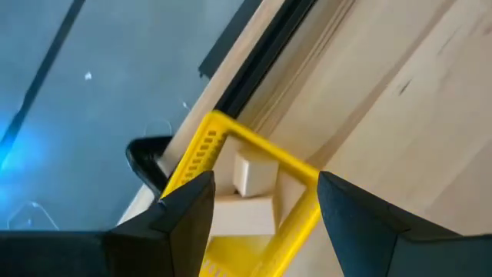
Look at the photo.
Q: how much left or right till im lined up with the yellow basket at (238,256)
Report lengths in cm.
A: The off-center distance of the yellow basket at (238,256) from the gripper centerline is 2.0 cm left.
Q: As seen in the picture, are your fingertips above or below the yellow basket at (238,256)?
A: The fingertips appear above the yellow basket at (238,256) in the picture.
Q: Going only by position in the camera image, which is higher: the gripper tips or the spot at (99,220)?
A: In the camera image, the gripper tips appear higher than the spot at (99,220).
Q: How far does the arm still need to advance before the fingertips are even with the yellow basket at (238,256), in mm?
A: Ignoring sideways offset, the yellow basket at (238,256) is ahead of the fingertips along the tool axis by 100 mm.
